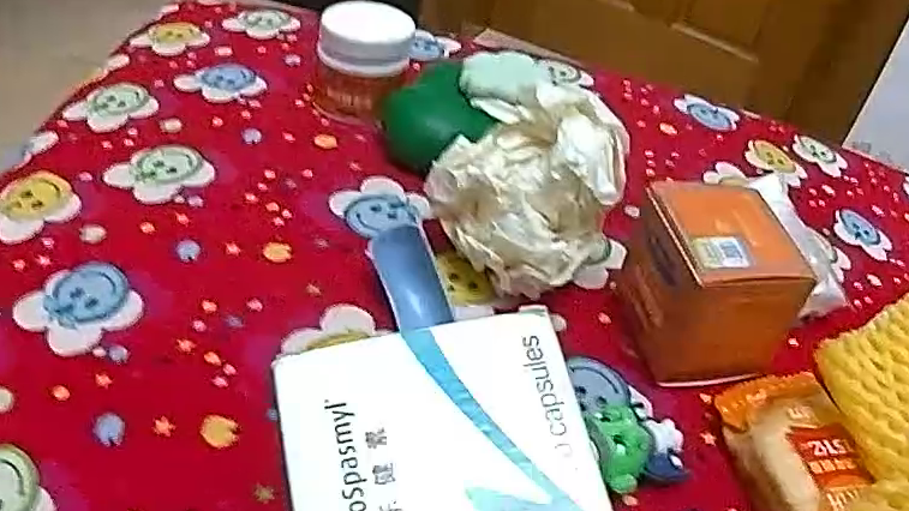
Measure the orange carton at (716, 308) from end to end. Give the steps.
True size ≈ 6.4 cm
Endpoints: (714, 382), (721, 184)
Apparent size = √((721 − 714)² + (382 − 184)²) = 198 px
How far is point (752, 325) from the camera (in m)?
0.218
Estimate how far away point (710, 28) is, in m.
1.555
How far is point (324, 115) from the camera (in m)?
0.298
